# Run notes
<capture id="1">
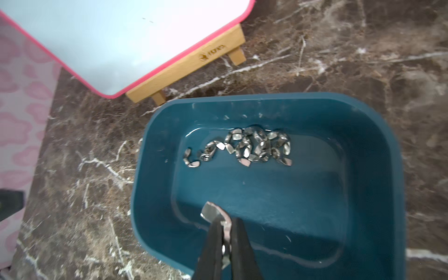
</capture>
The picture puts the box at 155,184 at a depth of 21.7 cm.
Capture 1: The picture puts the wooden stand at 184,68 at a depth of 21.6 cm.
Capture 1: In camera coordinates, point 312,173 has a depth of 17.7 cm.
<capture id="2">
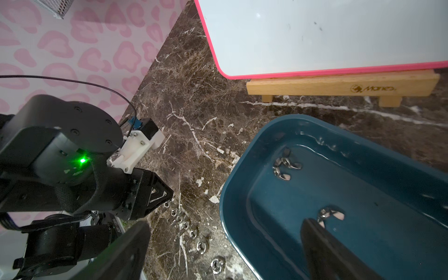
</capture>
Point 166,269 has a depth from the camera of 28.8 cm.
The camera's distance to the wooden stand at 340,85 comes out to 18.0 cm.
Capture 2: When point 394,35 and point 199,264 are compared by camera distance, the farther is point 199,264.
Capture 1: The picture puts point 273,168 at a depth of 19.4 cm.
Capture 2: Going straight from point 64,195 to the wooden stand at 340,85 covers 32.4 cm.
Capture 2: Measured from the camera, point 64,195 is 16.6 cm away.
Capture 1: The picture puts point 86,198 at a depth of 33.5 cm.
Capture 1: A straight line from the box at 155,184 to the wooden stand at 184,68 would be 15.4 cm long.
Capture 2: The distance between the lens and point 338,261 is 6.3 cm.
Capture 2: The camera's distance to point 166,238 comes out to 30.7 cm.
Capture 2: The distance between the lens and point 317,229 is 8.1 cm.
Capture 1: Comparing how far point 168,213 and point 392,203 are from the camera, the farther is point 168,213.
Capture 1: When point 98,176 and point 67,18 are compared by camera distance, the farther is point 98,176.
